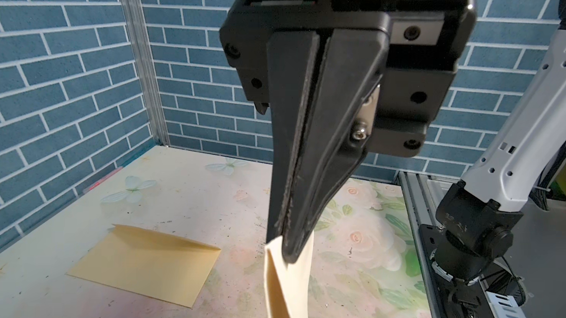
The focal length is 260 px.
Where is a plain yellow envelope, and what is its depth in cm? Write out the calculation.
Location: (143, 261)
Endpoints: (135, 293), (152, 230)
Size in the image = √((152 - 135)² + (293 - 230)²) = 65 px
Real size ≈ 11.8 cm
Distance from the camera = focal length × real size / size in the image = 260 × 11.8 / 65 = 47.2 cm
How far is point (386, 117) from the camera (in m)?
0.133
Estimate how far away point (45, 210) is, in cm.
54.4
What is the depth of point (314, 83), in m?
0.100
